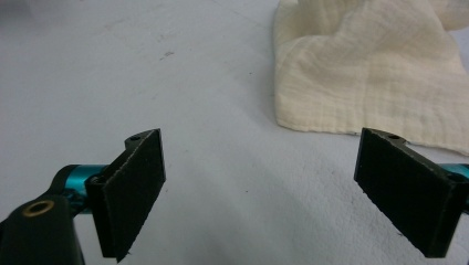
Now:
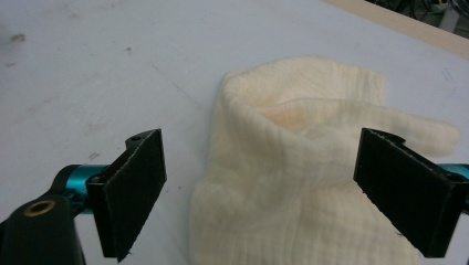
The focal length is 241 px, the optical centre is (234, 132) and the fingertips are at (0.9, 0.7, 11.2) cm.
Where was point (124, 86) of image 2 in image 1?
[187, 12]
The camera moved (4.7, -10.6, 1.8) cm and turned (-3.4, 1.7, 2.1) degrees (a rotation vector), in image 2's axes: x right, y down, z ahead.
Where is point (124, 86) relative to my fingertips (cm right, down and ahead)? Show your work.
Same point in image 1: (187, 12)
Lens distortion: small
Without the rotation = (187, 12) rotated by (3.4, -1.7, -2.1) degrees = (173, -5)
Disparity in y = -5 - 86 = -91 px
Pixels from centre = -5 - 132 = -137 px
Depth = (focal length * move down - pixels from centre * move ahead) / disparity = (241 * (-10.6) - (-137) * 1.8) / (-91) = (-2554.6 - (-246.6)) / (-91) = -2308 / (-91) = 25.4 cm
Right of the camera = (x - centre x) * depth / focal length = (124 - 234) * 25.4 / 241 = -11.6 cm
Down from the camera = (y - centre y) * depth / focal length = (86 - 132) * 25.4 / 241 = -4.8 cm
Offset = (right, down, depth) - fingertips = (-11.6, -4.8, 25.4) - (0.9, 0.7, 11.2) = (-12.5, -5.5, 14.2) cm
Between the fingers? no
